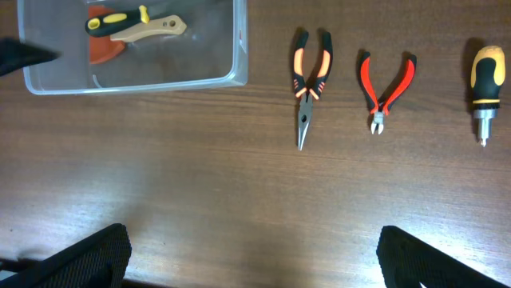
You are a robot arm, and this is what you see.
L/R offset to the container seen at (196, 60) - 9.4 cm left
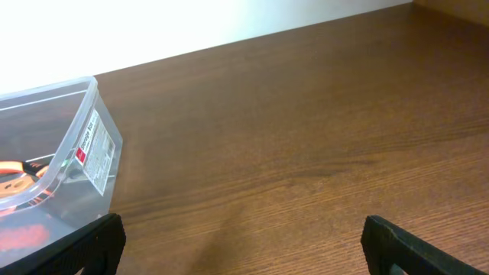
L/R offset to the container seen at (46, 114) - 26.9 cm left
